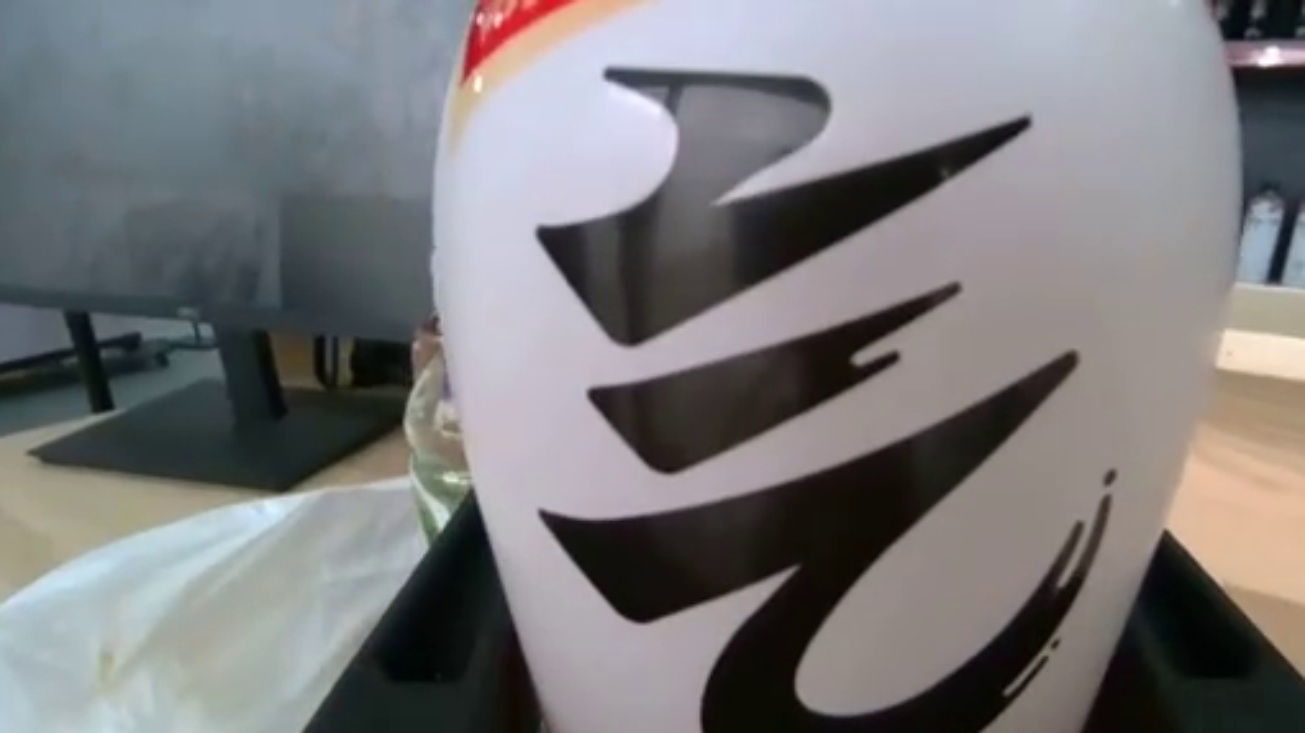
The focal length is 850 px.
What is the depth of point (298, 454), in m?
0.625
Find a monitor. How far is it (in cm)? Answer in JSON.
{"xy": [167, 155], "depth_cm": 60.5}
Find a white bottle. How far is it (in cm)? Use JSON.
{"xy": [837, 439], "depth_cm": 5.8}
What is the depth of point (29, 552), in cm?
51.9
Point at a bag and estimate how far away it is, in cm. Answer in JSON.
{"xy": [167, 680], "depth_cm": 34.2}
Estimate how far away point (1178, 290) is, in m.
0.059
